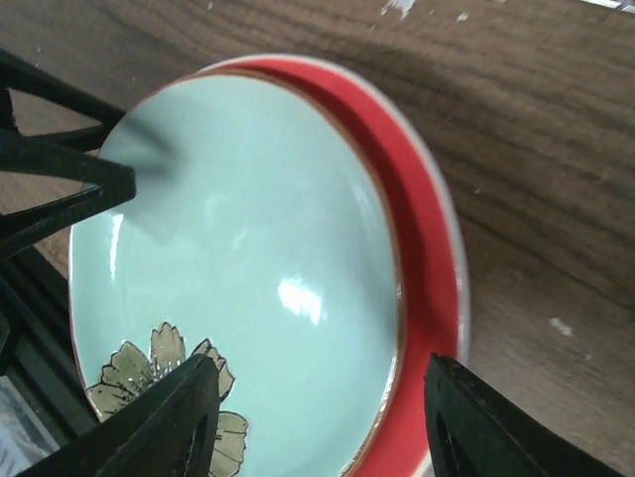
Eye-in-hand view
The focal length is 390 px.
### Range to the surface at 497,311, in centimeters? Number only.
16.9

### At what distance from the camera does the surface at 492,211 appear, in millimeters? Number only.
171

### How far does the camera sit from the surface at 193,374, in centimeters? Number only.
7.9

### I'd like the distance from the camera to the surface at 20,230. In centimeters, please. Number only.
16.1

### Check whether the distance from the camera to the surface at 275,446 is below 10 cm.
no

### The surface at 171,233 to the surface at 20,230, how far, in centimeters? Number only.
6.4

